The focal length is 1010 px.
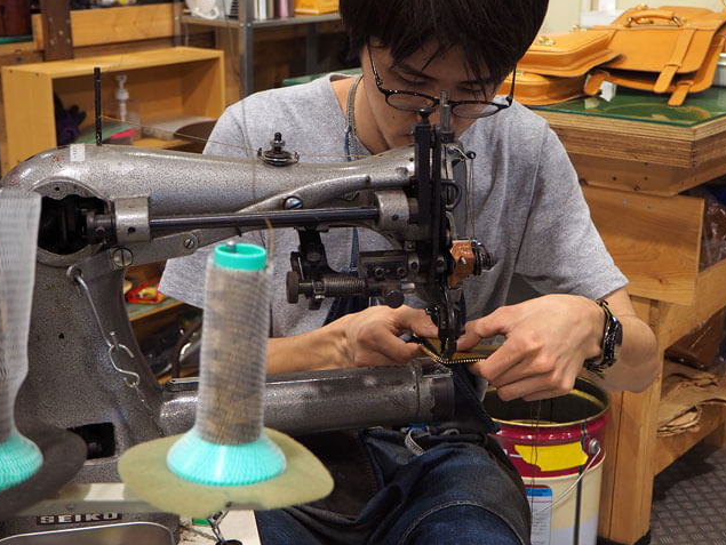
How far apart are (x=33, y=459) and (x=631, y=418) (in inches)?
69.8

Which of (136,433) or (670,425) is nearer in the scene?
(136,433)

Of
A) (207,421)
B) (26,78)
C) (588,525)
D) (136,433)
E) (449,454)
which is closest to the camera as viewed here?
(207,421)

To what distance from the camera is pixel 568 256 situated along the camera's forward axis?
146 centimetres

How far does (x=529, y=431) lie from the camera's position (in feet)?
6.72

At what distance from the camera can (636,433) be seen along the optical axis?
87.4 inches

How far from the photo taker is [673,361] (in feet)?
8.81

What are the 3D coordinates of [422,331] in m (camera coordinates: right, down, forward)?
(0.07, 0.07, 1.12)

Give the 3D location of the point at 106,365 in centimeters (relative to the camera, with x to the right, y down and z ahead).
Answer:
(-24, 9, 95)

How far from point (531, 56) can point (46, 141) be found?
1.24m

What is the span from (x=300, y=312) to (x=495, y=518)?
0.48 meters

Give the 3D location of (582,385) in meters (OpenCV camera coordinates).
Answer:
(0.49, 0.25, 2.26)

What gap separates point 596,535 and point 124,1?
6.70 ft

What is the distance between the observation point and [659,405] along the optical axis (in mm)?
2288

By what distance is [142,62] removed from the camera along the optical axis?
2.76m

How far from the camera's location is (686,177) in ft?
6.64

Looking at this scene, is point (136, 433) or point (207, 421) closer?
point (207, 421)

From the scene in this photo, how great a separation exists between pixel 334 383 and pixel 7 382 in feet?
1.51

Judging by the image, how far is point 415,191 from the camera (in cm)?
96

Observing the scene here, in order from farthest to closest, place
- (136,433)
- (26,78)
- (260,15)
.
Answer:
(260,15) > (26,78) > (136,433)

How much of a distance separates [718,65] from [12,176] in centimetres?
178

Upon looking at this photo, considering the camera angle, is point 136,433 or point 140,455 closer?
point 140,455

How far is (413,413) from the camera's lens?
1.04 m
